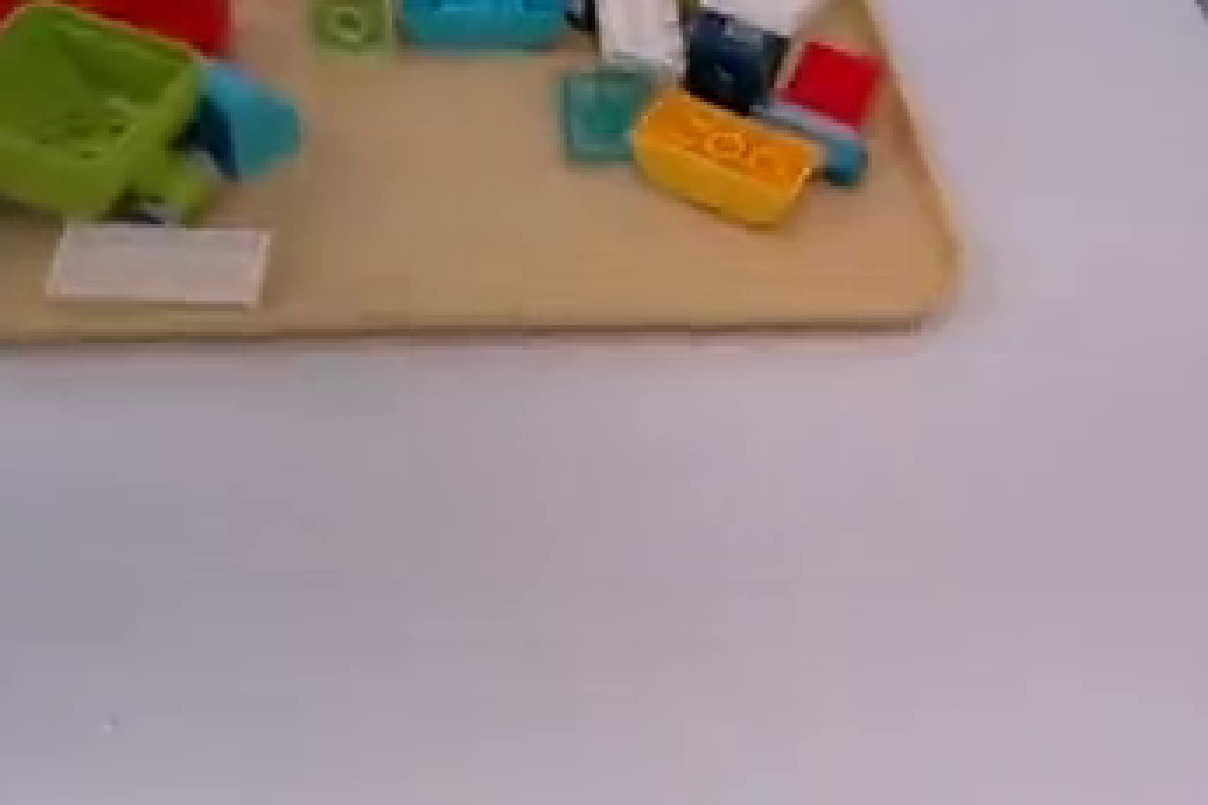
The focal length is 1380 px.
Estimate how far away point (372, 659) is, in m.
0.39
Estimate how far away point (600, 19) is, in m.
0.54
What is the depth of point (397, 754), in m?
0.37
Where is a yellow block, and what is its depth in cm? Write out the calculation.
Location: (712, 155)
Edges: (639, 126), (801, 192)
Size in pixels = √((801 − 639)² + (192 − 126)²) = 175 px
Actual size ≈ 6.5 cm
Depth = focal length × actual size / size in pixels = 1380 × 6.5 / 175 = 51.3 cm
